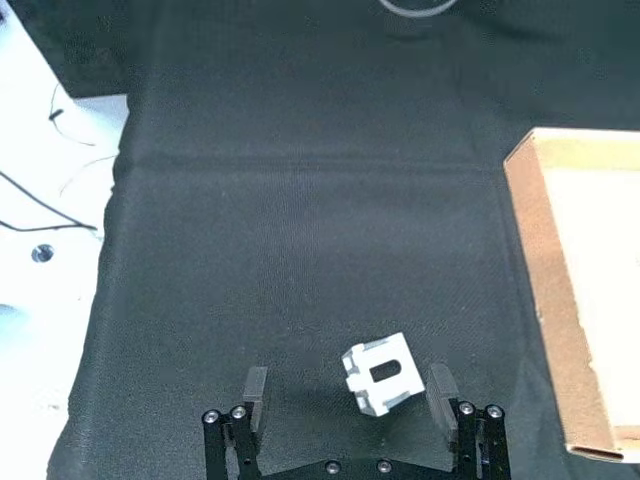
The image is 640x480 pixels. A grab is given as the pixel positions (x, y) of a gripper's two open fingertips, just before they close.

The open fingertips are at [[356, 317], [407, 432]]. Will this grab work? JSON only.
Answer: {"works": true}

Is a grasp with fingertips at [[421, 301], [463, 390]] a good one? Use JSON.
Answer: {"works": false, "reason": "misses"}

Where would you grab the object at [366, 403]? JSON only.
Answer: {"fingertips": [[372, 300], [380, 461]]}

